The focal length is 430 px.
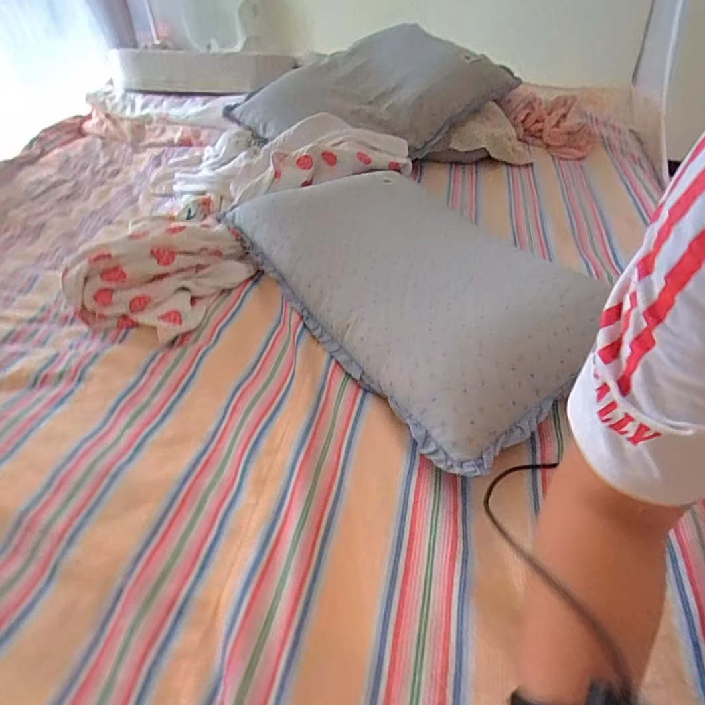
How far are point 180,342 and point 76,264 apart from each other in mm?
203

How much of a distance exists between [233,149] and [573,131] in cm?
103.4

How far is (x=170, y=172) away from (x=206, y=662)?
3.785ft

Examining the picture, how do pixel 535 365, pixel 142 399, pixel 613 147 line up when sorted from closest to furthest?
pixel 535 365 → pixel 142 399 → pixel 613 147

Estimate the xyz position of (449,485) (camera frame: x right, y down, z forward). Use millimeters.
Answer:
(108, 149, 482)

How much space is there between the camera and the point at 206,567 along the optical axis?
17.72 inches

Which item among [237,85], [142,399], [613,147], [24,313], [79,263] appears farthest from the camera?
[237,85]

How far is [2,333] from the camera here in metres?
0.737

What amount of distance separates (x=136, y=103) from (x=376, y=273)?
3.800 feet

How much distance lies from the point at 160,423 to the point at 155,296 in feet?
0.812

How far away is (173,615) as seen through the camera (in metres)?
0.418

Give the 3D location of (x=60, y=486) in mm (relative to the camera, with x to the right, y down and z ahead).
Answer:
(-344, 159, 509)

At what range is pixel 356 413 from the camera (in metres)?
0.580

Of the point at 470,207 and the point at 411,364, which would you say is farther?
the point at 470,207

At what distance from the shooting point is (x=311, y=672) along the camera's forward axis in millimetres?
381

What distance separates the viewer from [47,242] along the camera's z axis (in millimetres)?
936

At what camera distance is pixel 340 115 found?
1.124 m

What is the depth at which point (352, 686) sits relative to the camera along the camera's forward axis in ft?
1.256

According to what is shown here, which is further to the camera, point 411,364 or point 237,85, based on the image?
point 237,85

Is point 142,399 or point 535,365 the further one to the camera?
point 142,399

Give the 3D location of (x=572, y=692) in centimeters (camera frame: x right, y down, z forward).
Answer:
(13.4, 20.7, 26.2)

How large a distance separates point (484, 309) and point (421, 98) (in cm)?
89.4

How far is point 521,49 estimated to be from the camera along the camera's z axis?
4.282ft
